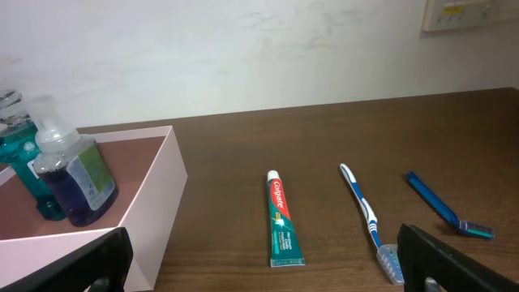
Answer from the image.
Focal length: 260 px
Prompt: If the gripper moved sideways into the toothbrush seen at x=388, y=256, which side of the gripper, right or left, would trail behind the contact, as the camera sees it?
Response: left

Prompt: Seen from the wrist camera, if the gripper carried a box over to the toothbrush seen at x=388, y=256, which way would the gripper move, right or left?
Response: right

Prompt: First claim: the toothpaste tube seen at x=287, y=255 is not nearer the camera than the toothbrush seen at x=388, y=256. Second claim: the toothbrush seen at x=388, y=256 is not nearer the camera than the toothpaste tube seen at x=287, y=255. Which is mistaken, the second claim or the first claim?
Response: the second claim

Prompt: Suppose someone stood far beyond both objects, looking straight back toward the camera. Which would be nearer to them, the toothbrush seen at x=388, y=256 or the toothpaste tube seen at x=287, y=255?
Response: the toothpaste tube

